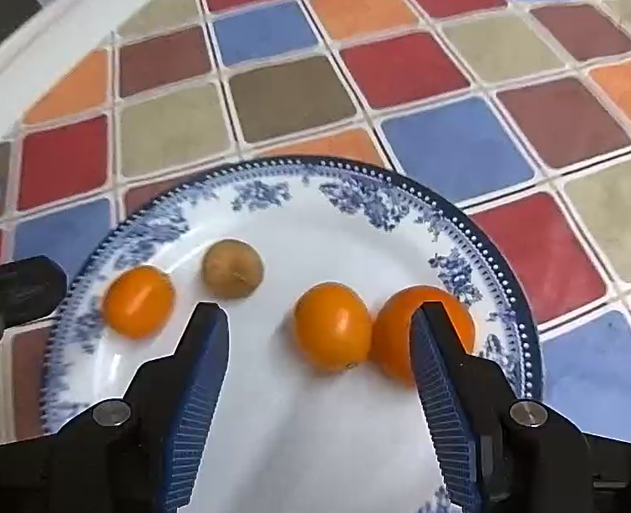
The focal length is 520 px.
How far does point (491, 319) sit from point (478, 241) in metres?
0.038

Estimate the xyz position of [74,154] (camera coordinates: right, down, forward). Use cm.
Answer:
(-15.6, -6.2, 30.3)

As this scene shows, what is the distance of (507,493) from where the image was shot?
0.072 metres

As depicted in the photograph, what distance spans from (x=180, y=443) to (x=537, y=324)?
18.7cm

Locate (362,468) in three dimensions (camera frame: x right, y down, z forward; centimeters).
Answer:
(1.8, 8.6, 19.6)

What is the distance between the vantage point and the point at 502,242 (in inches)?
9.63

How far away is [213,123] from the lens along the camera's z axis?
0.997 ft

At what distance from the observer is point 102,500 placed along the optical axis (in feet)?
0.212

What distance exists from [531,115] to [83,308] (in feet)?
0.890

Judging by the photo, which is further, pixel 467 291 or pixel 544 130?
pixel 544 130

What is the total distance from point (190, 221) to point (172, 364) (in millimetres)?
167

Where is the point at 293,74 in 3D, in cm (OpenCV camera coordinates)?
(-1.4, -11.7, 31.9)

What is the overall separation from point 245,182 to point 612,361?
0.661 feet

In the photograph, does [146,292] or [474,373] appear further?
[146,292]

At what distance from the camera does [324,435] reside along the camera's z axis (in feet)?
0.673

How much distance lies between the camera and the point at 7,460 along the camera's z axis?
7.0 centimetres

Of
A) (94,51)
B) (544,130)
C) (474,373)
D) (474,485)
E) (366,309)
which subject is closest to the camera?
(474,485)

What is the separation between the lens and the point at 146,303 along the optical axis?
0.716 feet

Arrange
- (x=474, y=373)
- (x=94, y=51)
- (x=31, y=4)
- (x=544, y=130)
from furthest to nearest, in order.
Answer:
1. (x=31, y=4)
2. (x=94, y=51)
3. (x=544, y=130)
4. (x=474, y=373)

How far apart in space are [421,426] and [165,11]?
36.0 cm

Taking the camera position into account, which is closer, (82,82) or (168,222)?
(168,222)

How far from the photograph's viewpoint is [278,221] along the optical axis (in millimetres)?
255

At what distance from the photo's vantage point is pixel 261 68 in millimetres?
325
